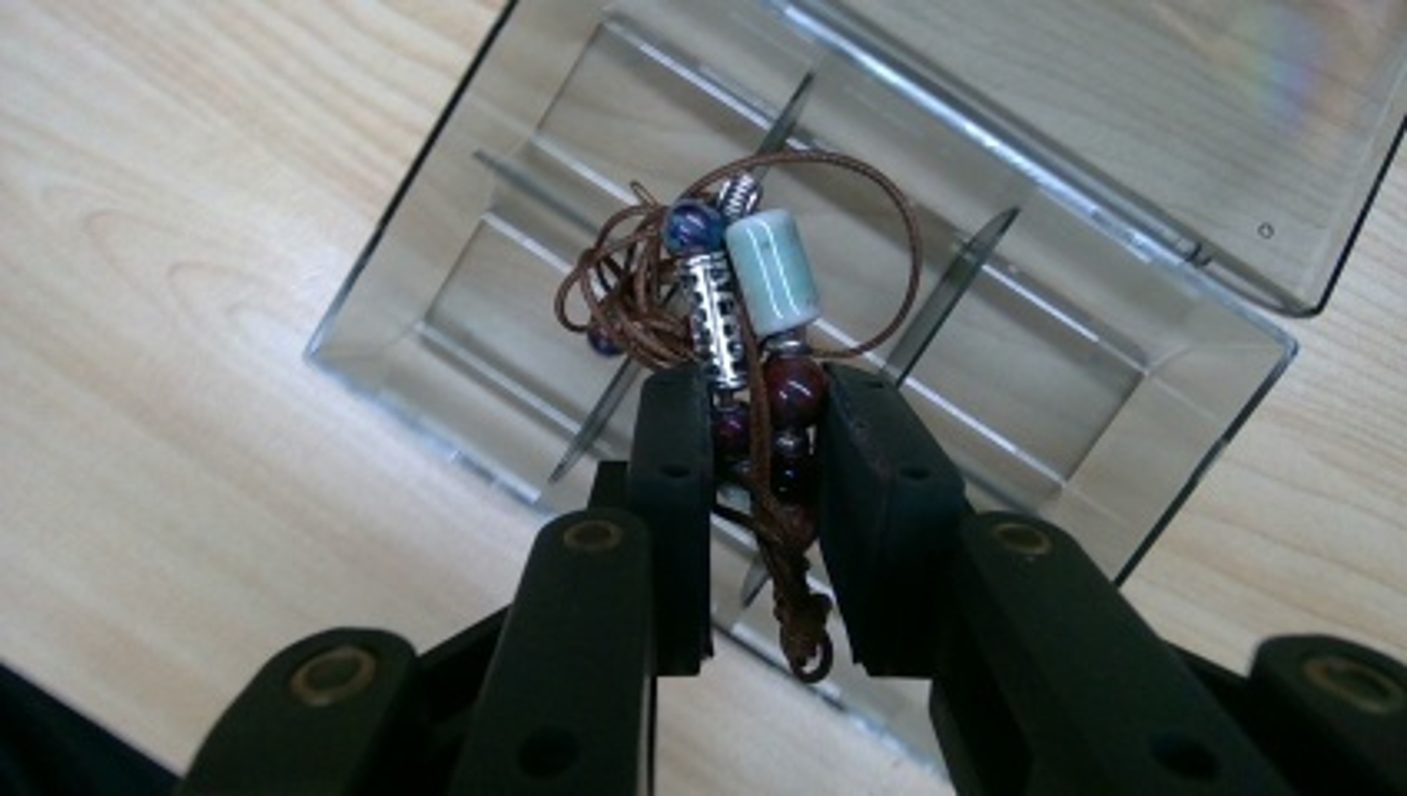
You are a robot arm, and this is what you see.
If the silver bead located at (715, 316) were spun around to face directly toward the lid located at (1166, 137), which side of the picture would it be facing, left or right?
right
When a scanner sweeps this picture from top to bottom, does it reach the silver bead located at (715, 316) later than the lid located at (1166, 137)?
yes
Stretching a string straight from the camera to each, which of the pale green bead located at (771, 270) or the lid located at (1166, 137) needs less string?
the pale green bead
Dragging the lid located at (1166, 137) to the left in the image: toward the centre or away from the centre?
toward the centre
